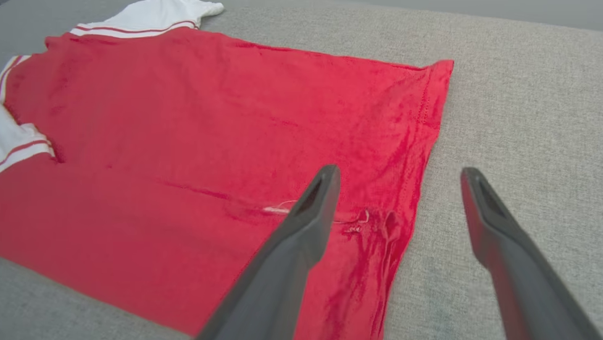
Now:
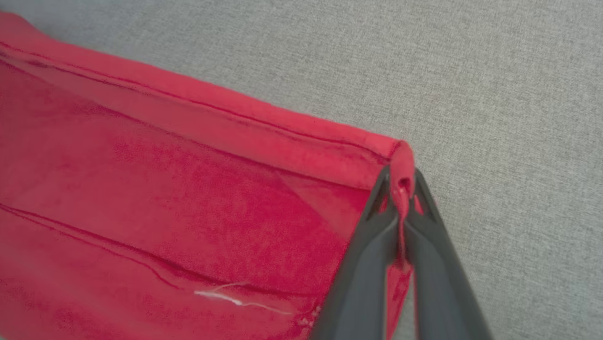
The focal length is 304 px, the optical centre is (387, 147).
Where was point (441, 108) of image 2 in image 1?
[436, 157]
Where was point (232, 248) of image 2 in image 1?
hidden
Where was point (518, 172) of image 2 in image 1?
[506, 205]
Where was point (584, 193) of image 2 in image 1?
[565, 219]
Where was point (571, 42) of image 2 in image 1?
[535, 101]
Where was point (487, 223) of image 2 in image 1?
hidden
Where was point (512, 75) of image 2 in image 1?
[491, 128]
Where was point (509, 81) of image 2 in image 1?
[489, 133]
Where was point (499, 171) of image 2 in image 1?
hidden
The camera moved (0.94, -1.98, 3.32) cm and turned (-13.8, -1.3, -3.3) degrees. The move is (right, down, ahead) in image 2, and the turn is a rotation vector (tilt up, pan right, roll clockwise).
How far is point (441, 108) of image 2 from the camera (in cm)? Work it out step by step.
In image 1: (436, 157)
Lens distortion: small
Corrected for the turn = (436, 157) rotated by (13.8, 1.3, 3.3) degrees = (446, 86)
Parallax in y = 86 - 108 = -22 px
Pixels from centre = 86 - 147 = -61 px
Depth = (focal length * move down - pixels from centre * move ahead) / parallax = (304 * (-1.98) - (-61) * 3.32) / (-22) = (-601.92 - (-202.52)) / (-22) = -399.4 / (-22) = 18.2 cm
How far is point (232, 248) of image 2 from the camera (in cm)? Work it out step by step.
In image 1: hidden, so can't triangulate
Depth ~ 16.3 cm
